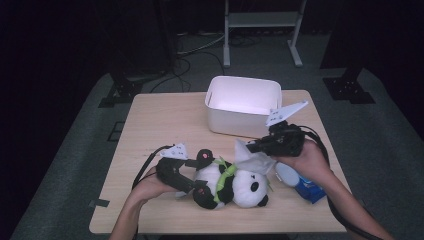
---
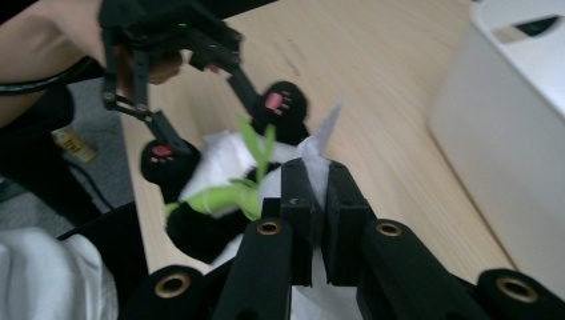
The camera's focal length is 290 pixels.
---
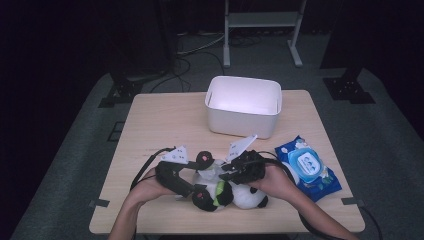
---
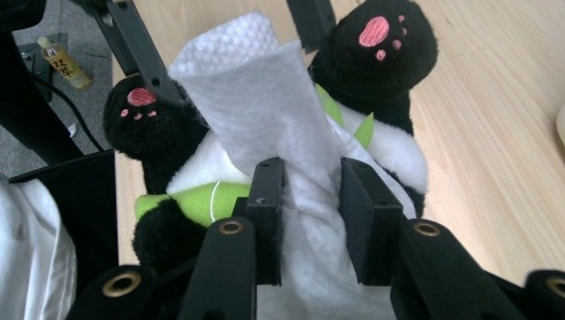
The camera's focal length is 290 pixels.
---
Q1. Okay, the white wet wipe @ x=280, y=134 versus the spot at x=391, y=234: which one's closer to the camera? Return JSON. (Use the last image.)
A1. {"answer": "spot at x=391, y=234"}

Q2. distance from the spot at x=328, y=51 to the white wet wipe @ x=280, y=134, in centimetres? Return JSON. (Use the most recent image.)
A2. {"answer_cm": 5.6}

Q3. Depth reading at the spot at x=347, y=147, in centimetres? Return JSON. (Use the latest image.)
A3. {"answer_cm": 10.9}

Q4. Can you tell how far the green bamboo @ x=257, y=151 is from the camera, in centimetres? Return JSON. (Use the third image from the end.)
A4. {"answer_cm": 23.5}

